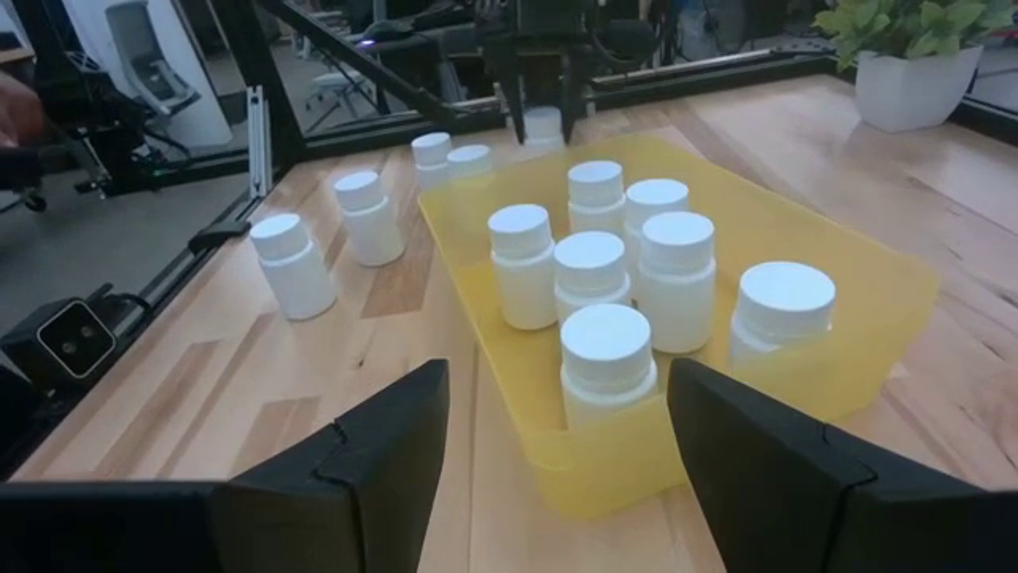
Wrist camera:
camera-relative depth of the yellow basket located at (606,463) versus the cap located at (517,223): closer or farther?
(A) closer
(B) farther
(A) closer

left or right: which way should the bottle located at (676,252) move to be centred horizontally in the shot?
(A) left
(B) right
(A) left

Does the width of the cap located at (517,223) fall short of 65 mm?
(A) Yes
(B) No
(A) Yes

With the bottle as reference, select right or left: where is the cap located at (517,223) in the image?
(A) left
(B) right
(A) left

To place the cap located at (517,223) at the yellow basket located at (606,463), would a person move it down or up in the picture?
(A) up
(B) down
(B) down

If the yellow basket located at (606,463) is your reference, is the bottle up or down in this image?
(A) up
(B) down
(A) up

